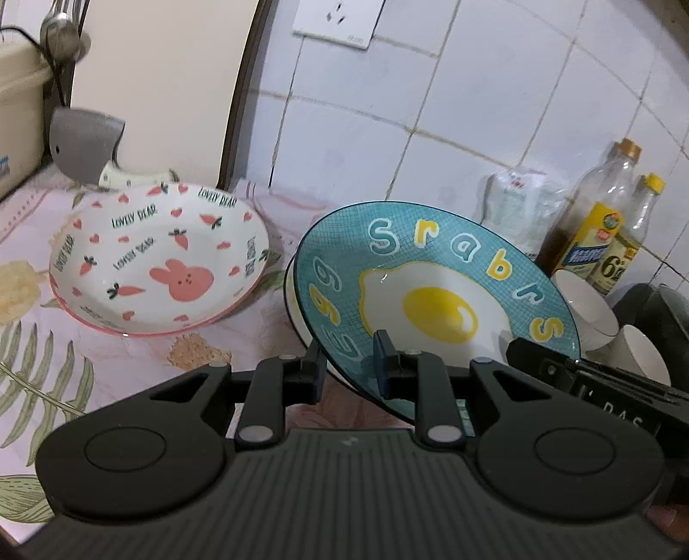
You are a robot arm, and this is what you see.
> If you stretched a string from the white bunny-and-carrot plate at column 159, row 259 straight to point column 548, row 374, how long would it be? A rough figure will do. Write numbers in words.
Three hundred six millimetres
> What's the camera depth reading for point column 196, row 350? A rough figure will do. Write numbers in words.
Two hundred five millimetres
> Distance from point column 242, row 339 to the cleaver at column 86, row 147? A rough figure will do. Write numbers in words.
Three hundred forty-two millimetres
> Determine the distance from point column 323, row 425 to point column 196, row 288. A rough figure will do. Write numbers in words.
One hundred forty-six millimetres
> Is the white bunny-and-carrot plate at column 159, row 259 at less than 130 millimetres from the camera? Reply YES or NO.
NO
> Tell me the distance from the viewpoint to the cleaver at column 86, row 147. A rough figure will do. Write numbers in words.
Two hundred ninety-two millimetres
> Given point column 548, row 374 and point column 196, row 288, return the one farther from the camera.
Point column 196, row 288
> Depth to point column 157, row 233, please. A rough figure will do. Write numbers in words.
Two hundred seventy-five millimetres
